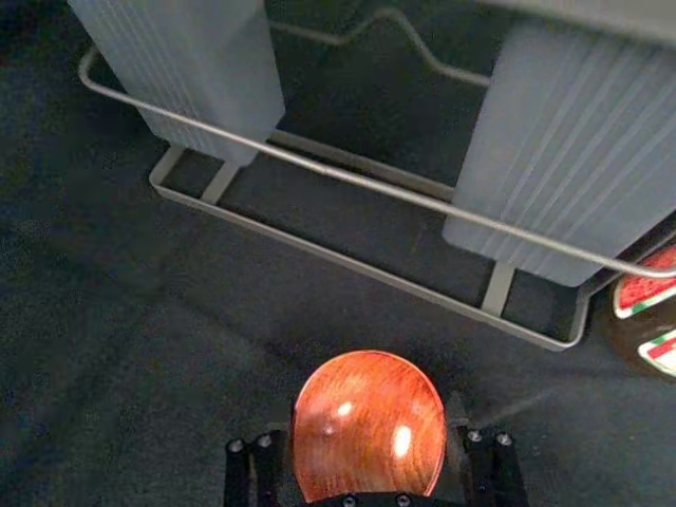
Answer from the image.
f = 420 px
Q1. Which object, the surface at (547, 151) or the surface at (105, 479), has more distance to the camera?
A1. the surface at (105, 479)

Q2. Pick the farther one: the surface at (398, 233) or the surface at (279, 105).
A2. the surface at (398, 233)

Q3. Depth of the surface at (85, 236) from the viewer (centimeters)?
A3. 24 cm

